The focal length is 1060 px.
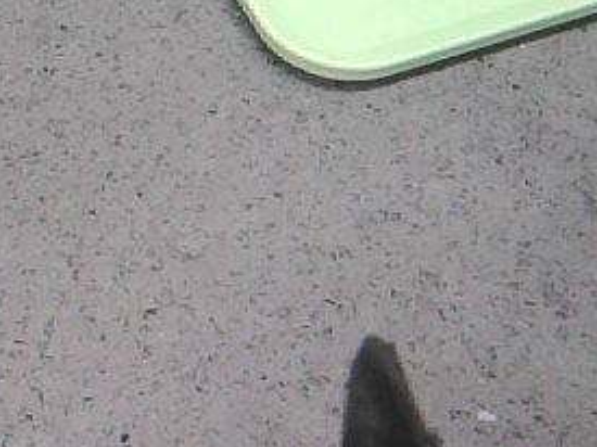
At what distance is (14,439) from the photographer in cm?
28.7

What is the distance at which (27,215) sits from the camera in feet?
1.084

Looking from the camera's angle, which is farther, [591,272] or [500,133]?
[500,133]

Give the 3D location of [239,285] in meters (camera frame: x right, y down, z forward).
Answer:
(-0.018, 0.019, 0.329)

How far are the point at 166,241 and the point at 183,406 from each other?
0.187 feet

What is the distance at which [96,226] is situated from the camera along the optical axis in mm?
332

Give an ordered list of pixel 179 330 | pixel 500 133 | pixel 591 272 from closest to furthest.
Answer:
1. pixel 179 330
2. pixel 591 272
3. pixel 500 133

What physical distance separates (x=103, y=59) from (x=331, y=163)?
3.51 inches

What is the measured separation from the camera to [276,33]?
378mm

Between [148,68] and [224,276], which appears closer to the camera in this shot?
[224,276]

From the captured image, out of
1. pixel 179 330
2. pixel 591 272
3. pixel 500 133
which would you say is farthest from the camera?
pixel 500 133

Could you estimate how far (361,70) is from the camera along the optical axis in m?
0.377

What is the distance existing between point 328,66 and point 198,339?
11.4 centimetres

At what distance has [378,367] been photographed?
0.118 metres

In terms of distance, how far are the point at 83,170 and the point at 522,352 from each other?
148 millimetres

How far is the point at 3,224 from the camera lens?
327 millimetres

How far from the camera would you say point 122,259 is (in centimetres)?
32.7

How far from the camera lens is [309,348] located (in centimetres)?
32.0

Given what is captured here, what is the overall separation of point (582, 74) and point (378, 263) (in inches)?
4.64

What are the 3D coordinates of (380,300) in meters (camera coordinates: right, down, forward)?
(0.025, 0.024, 0.334)

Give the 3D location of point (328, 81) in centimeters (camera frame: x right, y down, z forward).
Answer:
(1.0, -5.0, 38.4)

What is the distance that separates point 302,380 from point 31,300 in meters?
0.084

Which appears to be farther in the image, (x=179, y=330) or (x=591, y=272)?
(x=591, y=272)
